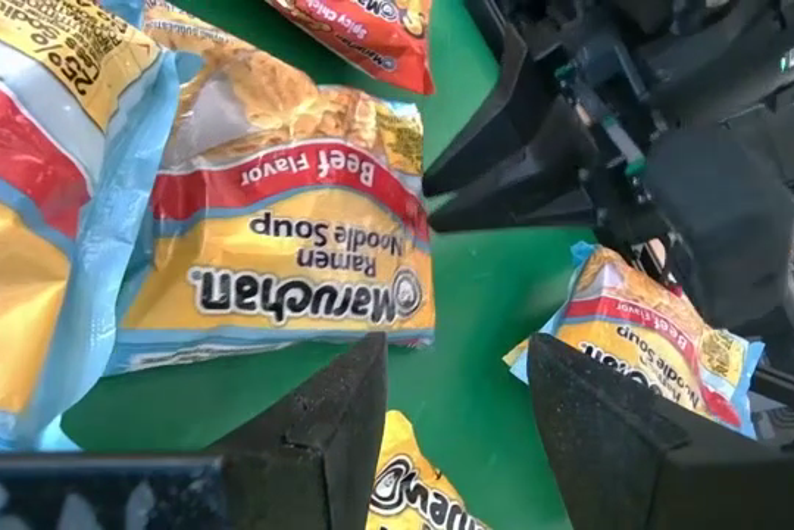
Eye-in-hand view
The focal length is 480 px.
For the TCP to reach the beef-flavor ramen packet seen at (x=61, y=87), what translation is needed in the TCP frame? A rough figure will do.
left by 85 mm, then up by 57 mm, then forward by 10 mm
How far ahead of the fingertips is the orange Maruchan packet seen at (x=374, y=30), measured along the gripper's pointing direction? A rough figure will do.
167 mm
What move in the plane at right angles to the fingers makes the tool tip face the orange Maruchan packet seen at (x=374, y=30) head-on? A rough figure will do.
left by 32 mm, then up by 87 mm
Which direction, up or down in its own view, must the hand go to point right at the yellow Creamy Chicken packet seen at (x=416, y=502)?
down
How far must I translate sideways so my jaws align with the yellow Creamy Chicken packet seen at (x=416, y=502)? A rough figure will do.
left by 10 mm
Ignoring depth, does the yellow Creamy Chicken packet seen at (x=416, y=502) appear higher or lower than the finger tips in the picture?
lower
